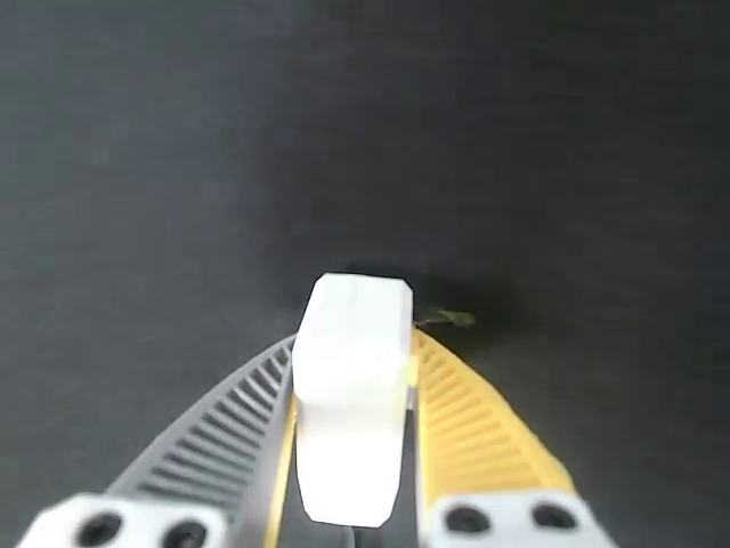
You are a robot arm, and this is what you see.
The photo places the white plastic connector block located at column 350, row 422 at a depth of 10.5 centimetres.
Between point column 551, row 400 and point column 501, row 421, the one that lies farther from the camera is point column 551, row 400.
The white plastic connector block located at column 350, row 422 lies at a distance from point column 241, row 388 of about 2.3 centimetres.
The straight-line distance between point column 283, row 217 and point column 501, row 421 is 6.3 centimetres.
From where the picture was taken, point column 541, row 164 is about 10.4 centimetres away.
Looking through the camera, point column 283, row 217 is about 11.9 centimetres away.
